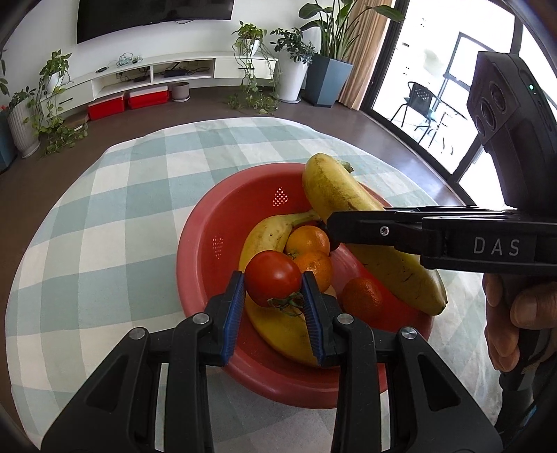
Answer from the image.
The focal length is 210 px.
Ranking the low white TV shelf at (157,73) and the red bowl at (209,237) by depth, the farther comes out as the low white TV shelf.
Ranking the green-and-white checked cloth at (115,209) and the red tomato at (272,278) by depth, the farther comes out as the green-and-white checked cloth.
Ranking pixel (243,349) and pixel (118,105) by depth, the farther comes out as pixel (118,105).
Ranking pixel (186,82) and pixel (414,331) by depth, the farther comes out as pixel (186,82).
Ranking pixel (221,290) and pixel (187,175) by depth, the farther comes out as pixel (187,175).
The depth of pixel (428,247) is 6.1 cm.
